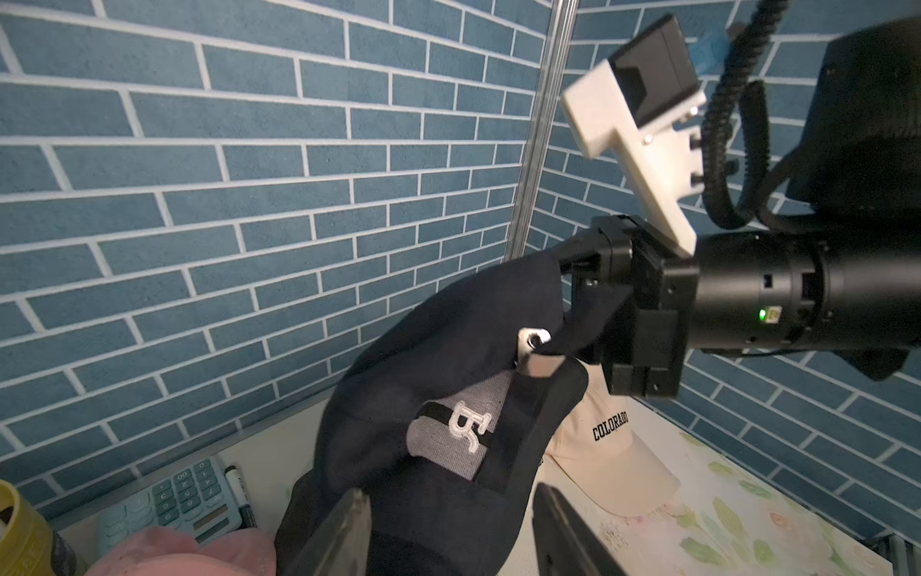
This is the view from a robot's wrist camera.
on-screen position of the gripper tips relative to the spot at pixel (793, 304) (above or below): Below.
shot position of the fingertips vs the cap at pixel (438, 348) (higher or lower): Lower.
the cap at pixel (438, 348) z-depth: 170 mm.
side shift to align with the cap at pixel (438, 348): Left 6 mm.
